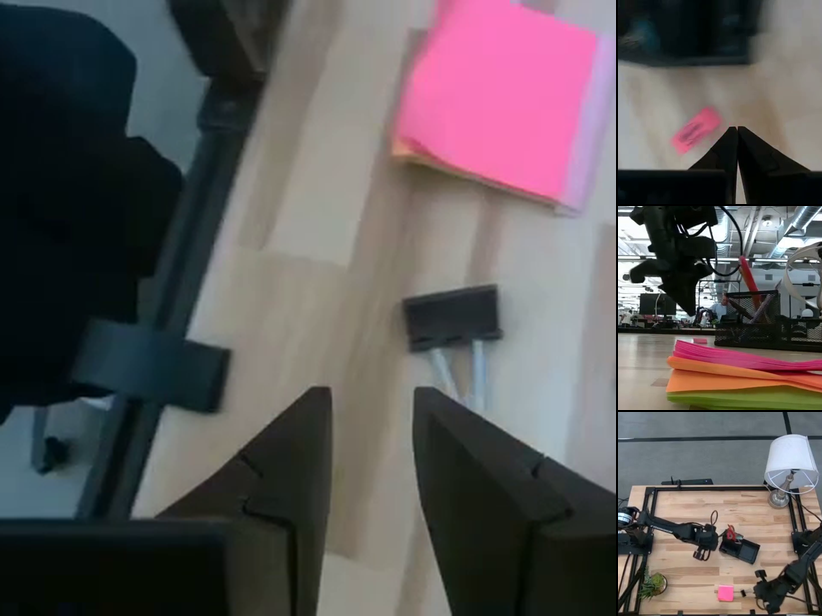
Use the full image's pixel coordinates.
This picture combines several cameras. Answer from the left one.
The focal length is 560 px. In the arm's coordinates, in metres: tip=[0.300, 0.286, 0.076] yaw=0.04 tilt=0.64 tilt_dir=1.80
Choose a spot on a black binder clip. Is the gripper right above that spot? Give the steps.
Black binder clip: at (452, 321)
Where the gripper would land: (386, 432)
Error right in the picture ≈ 0.025 m
Error up in the picture ≈ 0.038 m
Picture right, in the arm's axes = (cos(yaw), sin(yaw)) = (cos(0.04), sin(0.04)) = (0.999, 0.040)
Picture up, in the arm's axes = (-sin(yaw), cos(yaw)) = (-0.040, 0.999)
Move = error right · picture right + error up · picture up = 0.025 · (0.999, 0.040) + 0.038 · (-0.040, 0.999) = (0.023, 0.039) m
Target = tip + move = (0.300, 0.286) + (0.023, 0.039) = (0.323, 0.325) m
Distance to move = √(0.023² + 0.039²) = 0.045 m
Lined up (within 0.02 m)? 0.045 ≥ 0.02, so no
